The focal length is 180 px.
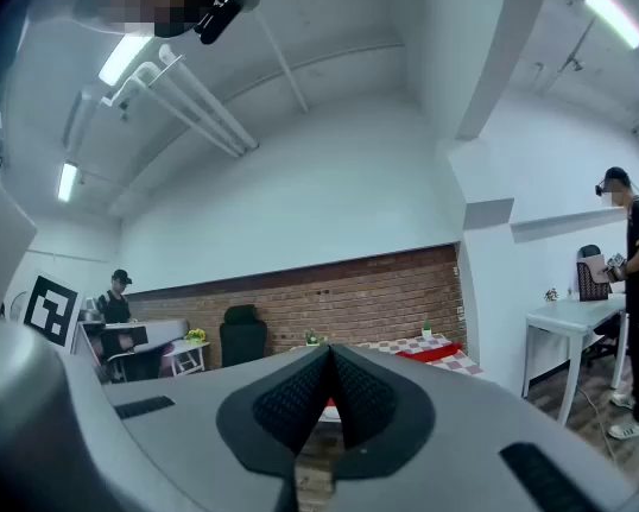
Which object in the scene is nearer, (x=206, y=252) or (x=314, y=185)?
(x=314, y=185)

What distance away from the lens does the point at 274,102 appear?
1.535 m

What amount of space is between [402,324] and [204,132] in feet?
7.869

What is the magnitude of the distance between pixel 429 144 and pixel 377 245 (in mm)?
1008

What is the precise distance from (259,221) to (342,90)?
1582mm

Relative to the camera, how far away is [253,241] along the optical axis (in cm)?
156.6

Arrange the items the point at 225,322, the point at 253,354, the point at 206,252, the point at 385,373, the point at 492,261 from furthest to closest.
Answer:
the point at 206,252 > the point at 225,322 > the point at 253,354 > the point at 492,261 > the point at 385,373

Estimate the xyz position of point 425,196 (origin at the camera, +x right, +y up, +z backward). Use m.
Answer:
(0.794, 0.452, -1.177)

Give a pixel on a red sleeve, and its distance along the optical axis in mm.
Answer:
[426, 353], 859 mm

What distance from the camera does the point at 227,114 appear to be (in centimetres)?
127.0

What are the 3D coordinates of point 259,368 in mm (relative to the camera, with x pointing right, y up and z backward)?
(-29, -54, -76)

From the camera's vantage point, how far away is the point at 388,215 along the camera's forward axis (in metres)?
1.242

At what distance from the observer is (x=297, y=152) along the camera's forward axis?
156.2 centimetres

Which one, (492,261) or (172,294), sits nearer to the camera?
(492,261)

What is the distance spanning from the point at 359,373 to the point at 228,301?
1964 mm

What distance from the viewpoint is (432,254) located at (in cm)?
123.3

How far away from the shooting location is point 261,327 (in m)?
1.478

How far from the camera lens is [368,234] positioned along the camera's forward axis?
4.165 ft
